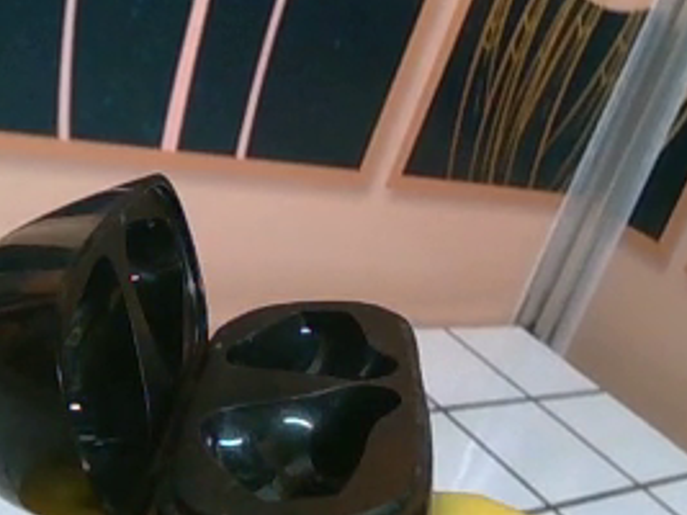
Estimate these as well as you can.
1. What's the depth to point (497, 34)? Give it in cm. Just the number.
74.8
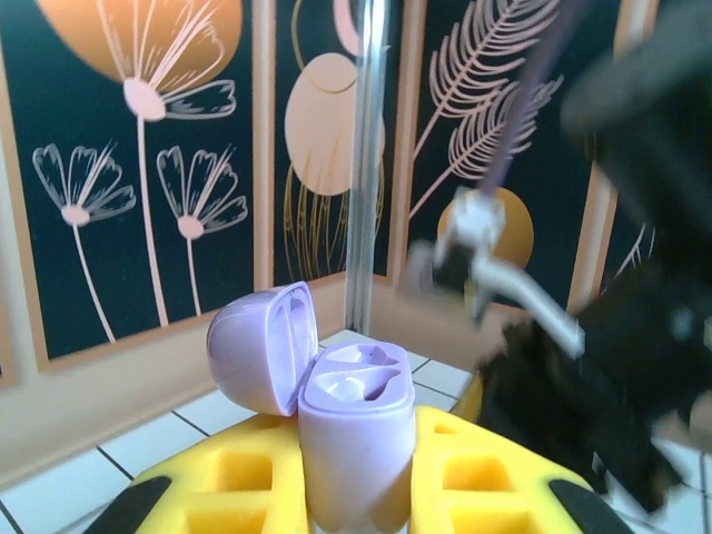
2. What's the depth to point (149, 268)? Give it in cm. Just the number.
57.9
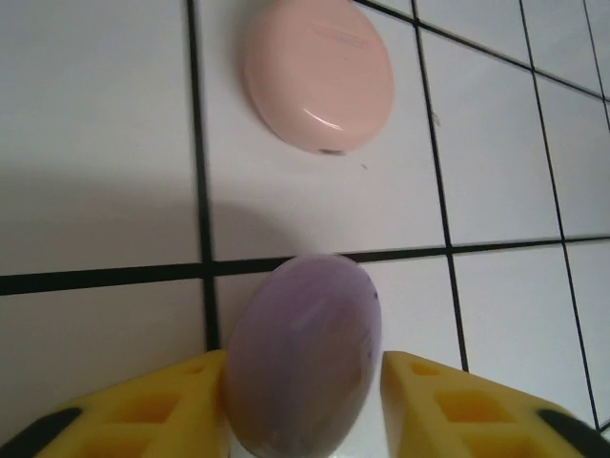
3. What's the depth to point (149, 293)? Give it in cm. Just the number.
9.0
